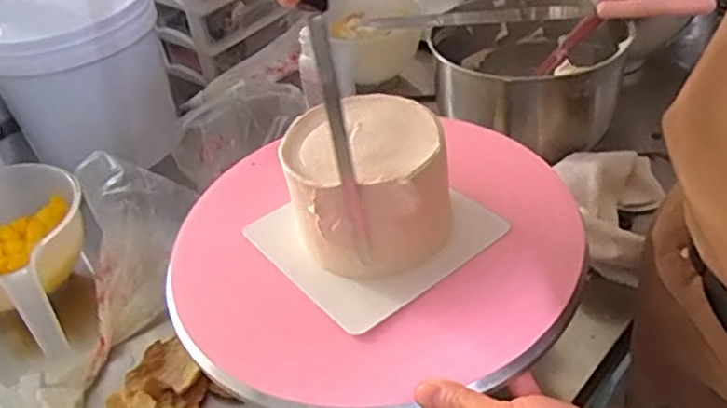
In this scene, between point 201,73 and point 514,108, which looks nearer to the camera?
point 514,108

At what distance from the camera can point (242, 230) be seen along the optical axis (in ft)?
1.602

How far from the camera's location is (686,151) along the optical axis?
317 millimetres

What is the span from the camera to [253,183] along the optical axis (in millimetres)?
536

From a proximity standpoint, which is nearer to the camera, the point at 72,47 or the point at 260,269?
the point at 260,269

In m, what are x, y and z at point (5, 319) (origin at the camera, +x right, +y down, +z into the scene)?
(-0.343, 0.110, 0.629)

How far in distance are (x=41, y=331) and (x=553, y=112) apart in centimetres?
50.3

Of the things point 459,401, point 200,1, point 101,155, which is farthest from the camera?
point 200,1

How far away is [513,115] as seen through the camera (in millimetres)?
647

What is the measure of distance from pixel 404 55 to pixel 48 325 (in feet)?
1.714

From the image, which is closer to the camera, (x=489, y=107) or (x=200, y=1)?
(x=489, y=107)

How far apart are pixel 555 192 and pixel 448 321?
136mm

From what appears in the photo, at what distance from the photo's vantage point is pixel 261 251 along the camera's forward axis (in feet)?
1.533

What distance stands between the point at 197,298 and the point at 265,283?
0.152 feet

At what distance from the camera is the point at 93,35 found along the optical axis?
0.669 metres

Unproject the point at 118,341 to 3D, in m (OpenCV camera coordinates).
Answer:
(-0.219, 0.123, 0.586)

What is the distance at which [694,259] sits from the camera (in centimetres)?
39.9

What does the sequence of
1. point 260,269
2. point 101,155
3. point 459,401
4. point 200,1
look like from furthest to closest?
point 200,1 → point 101,155 → point 260,269 → point 459,401

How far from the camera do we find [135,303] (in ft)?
1.981

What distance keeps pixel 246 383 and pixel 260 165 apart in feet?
0.715

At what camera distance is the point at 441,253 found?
44.3 cm

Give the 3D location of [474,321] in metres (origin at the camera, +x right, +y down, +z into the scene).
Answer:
(0.068, 0.072, 0.402)

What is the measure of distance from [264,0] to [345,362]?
0.648 metres
